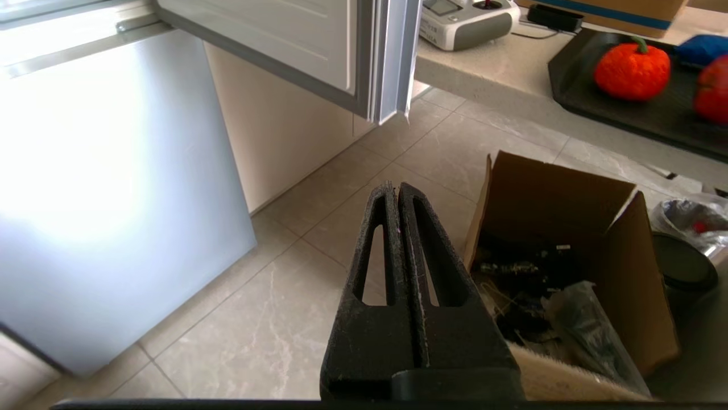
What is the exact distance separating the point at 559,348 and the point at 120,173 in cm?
124.8

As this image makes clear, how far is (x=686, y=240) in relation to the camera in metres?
1.095

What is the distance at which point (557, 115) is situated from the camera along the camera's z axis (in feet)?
1.615

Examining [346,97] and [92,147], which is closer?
[346,97]

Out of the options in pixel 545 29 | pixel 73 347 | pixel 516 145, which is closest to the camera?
pixel 545 29

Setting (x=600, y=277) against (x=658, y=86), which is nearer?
(x=658, y=86)

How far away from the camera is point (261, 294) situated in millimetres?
1201

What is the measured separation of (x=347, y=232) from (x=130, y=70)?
85.3 centimetres

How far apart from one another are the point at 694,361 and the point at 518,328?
0.402 m

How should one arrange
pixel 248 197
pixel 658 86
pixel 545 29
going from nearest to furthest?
pixel 658 86
pixel 545 29
pixel 248 197

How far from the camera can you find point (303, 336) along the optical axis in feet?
3.610

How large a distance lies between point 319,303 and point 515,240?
2.322 ft

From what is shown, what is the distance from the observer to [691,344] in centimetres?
89.4

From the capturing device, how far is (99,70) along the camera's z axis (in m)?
0.687

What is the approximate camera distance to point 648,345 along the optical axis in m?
0.801

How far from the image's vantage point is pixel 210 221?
107.7 centimetres

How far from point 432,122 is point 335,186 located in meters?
0.684

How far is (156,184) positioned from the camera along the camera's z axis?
0.882 m

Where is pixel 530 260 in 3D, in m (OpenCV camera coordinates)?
(0.544, 0.183, 1.220)

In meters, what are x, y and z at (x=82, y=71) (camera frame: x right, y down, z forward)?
(-0.515, -0.242, 0.667)

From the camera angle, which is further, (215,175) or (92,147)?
(215,175)

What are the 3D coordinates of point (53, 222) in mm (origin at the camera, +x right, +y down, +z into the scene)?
(-629, 35, 738)

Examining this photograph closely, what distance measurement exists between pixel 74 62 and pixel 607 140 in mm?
861
